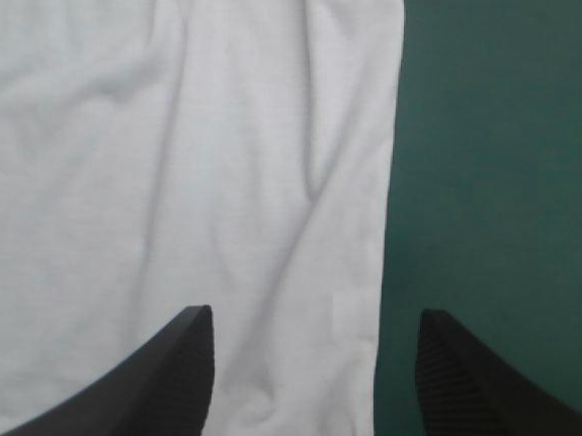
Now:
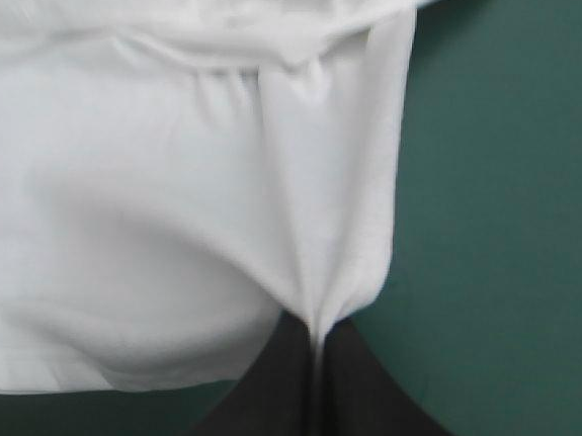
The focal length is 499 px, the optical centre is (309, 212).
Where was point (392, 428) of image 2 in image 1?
on the gripper
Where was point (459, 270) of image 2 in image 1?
[435, 214]
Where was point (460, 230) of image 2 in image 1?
[441, 159]
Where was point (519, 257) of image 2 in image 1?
[518, 197]
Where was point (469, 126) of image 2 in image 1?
[466, 7]
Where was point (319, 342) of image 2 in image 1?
on the gripper
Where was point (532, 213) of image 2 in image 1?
[542, 138]
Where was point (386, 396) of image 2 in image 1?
on the gripper
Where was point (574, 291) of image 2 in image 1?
out of view
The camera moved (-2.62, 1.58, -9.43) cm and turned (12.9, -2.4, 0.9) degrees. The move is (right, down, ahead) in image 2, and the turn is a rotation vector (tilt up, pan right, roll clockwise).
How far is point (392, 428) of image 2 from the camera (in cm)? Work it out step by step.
Same point in image 1: it moves with the camera, so can't triangulate
Depth: about 7.1 cm
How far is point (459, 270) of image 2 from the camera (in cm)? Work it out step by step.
Same point in image 1: (435, 214)
Lens distortion: small
Without the rotation = (435, 214) rotated by (-12.9, 2.4, -0.9) degrees = (462, 327)
Disparity in y = 327 - 270 = 57 px
Pixels from centre = 327 - 212 = 115 px
Depth = (focal length * move down - pixels from centre * move ahead) / disparity = (499 * 1.58 - 115 * (-9.43)) / 57 = (788.42 - (-1084.45)) / 57 = 1872.87 / 57 = 32.9 cm
